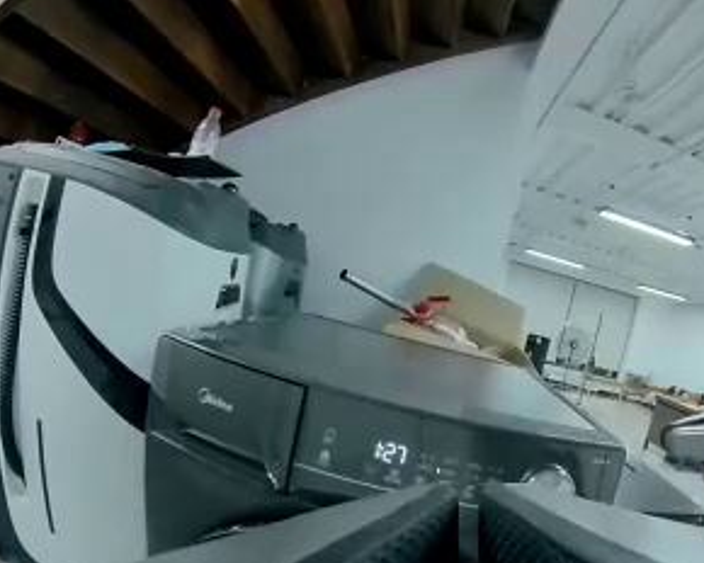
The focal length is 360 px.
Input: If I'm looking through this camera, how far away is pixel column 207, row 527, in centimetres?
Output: 40.3 centimetres
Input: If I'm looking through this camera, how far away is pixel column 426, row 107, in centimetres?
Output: 179.4 centimetres
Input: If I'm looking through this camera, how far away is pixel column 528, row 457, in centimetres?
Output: 33.3 centimetres
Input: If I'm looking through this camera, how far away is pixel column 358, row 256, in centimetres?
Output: 185.0 centimetres
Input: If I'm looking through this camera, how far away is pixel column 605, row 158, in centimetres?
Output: 258.5 centimetres
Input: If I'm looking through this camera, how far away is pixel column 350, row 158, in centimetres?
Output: 184.5 centimetres
